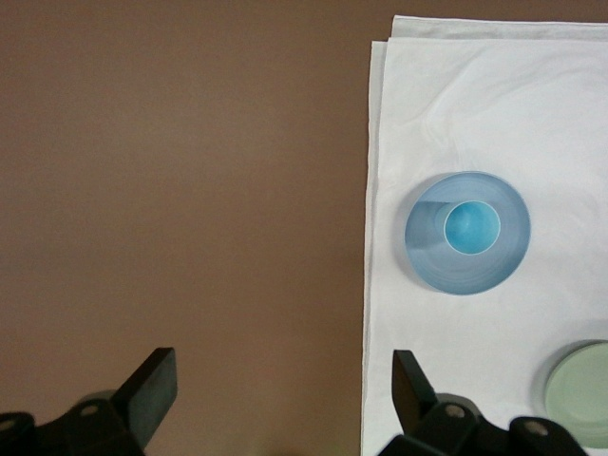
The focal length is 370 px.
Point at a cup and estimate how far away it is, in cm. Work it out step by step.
Position in the image: (473, 228)
Opposite edges: (435, 227), (500, 227)
Apparent span = 500 − 435 = 65 px
Real span ≈ 9.6 cm
Distance from the camera = focal length × real span ÷ apparent span = 370 × 9.6 ÷ 65 = 54.6 cm
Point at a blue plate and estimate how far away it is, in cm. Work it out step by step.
Position in the image: (427, 261)
Opposite edges: (404, 233), (529, 233)
Apparent span = 529 − 404 = 125 px
Real span ≈ 19.8 cm
Distance from the camera = focal length × real span ÷ apparent span = 370 × 19.8 ÷ 125 = 58.6 cm
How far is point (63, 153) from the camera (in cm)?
58.9
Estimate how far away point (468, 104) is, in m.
0.555
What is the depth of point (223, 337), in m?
0.638
